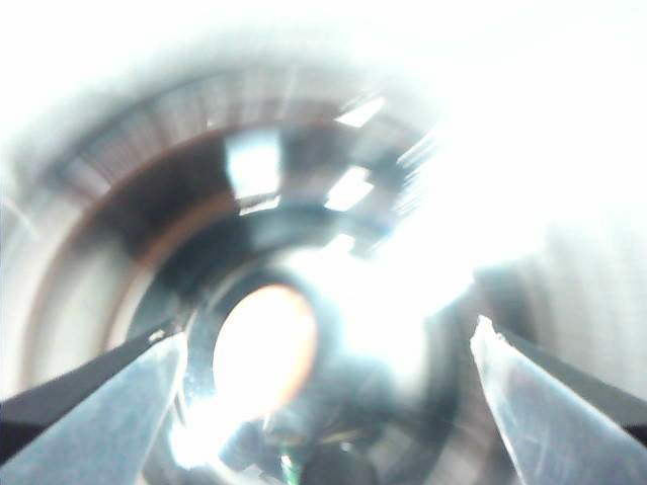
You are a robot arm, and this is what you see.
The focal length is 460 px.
How much further from the lens than point (x=133, y=347) is point (x=582, y=223) in m?
=> 0.155 metres
Quick sanity check: the egg seen at (x=264, y=349) more than 0.6 metres out from the camera?
=> no
Can you tell how far point (x=536, y=461) is from the camera in m?
=> 0.087 metres
I'm trying to figure out if point (x=580, y=431) or point (x=255, y=352) is closer to the camera. Which?
=> point (x=580, y=431)
What is the depth value of point (x=34, y=426) in m?
=> 0.062 metres
Quick one: depth of point (x=130, y=385) in m?
=> 0.087 metres
I'm wondering how far the egg seen at (x=264, y=349) is from point (x=580, y=431). (Unit: m)
=> 0.204 metres
